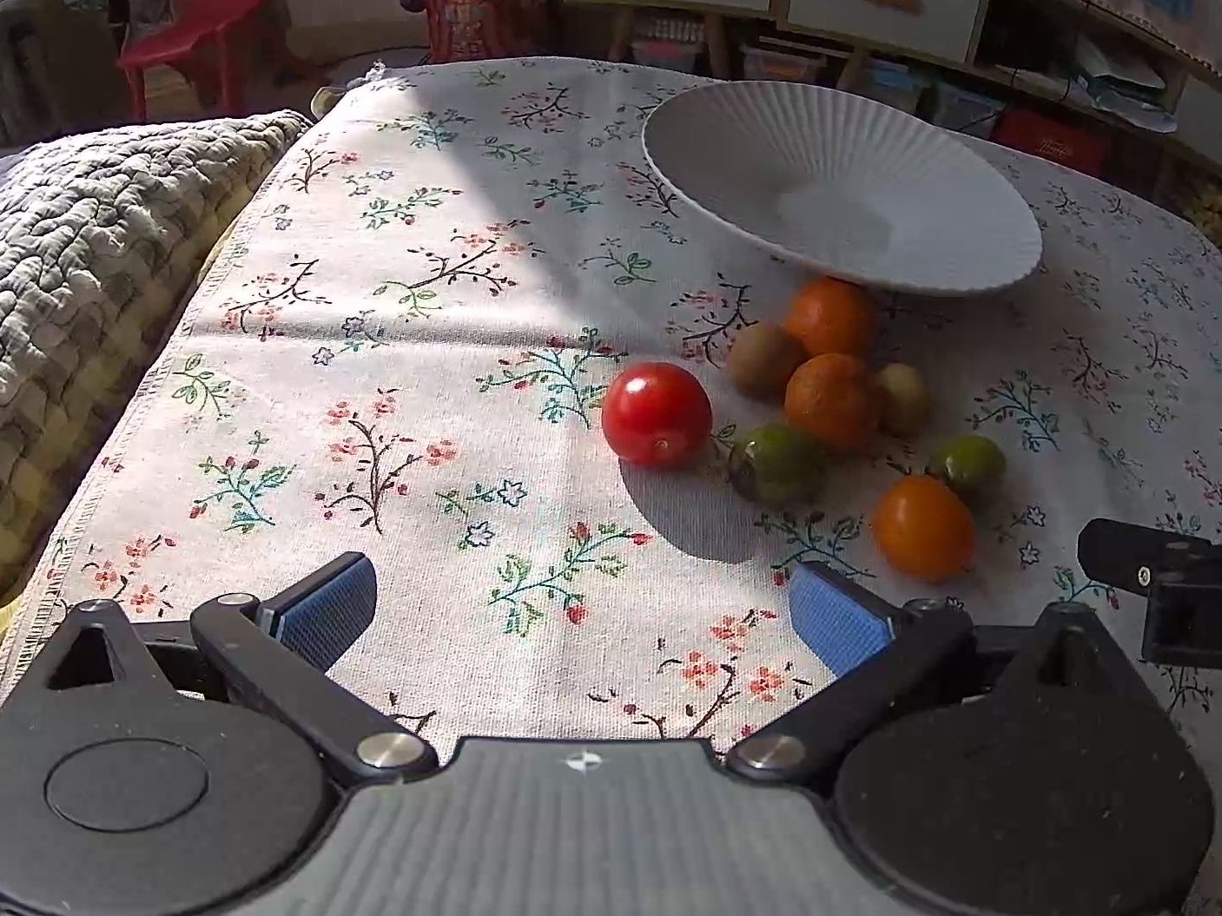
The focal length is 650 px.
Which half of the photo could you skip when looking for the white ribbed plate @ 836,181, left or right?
left
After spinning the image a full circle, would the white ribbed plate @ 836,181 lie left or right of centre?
right
